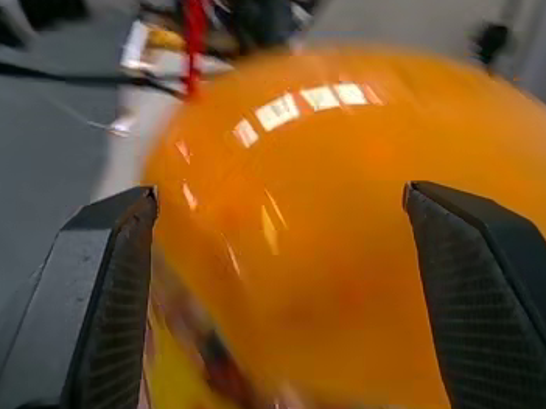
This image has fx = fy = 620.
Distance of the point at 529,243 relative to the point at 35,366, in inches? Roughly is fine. Roughly 2 inches in a straight line.
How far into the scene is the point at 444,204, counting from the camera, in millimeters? That's 91 millimeters.
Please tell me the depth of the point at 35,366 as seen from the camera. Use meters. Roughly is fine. I'd estimate 0.06 meters.
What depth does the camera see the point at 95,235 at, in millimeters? About 78 millimeters.
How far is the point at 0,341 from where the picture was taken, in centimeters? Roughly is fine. Roughly 6 centimeters from the viewpoint.
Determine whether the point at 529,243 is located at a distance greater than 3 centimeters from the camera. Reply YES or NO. YES
